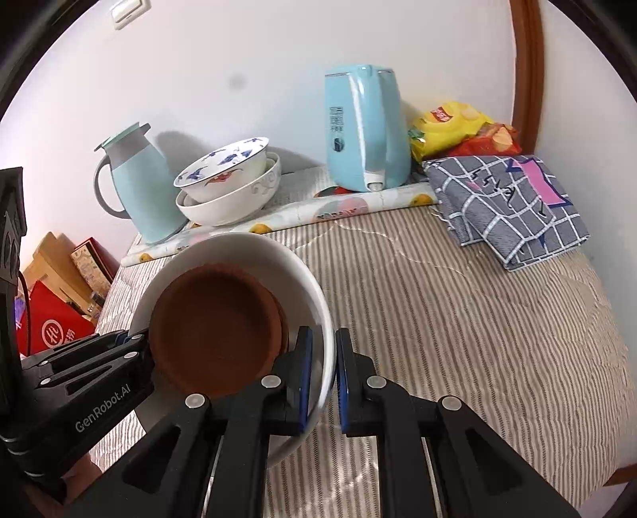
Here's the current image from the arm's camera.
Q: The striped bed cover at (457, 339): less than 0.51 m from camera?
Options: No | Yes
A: Yes
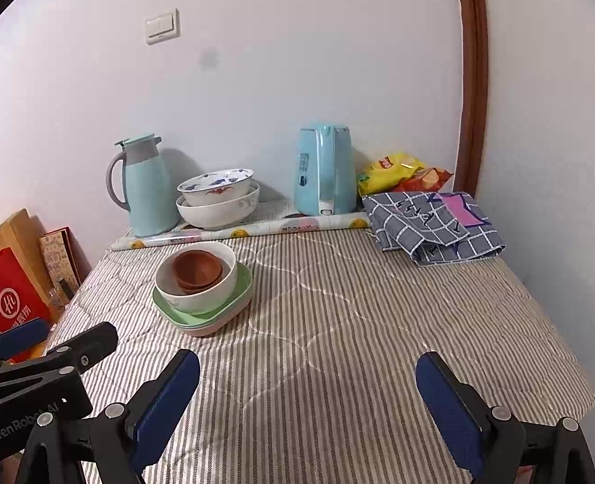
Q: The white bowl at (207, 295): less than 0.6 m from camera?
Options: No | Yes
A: Yes
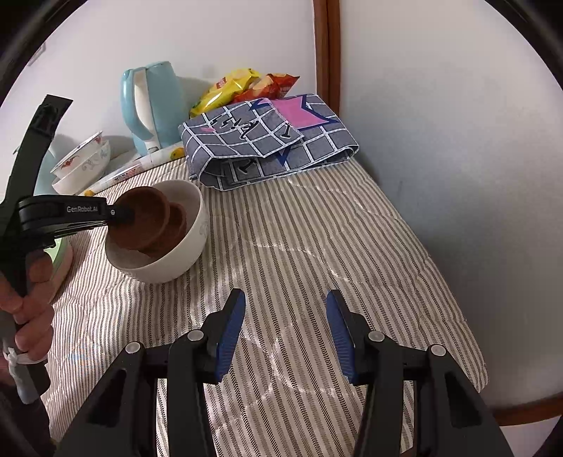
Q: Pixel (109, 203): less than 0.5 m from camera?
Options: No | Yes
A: Yes
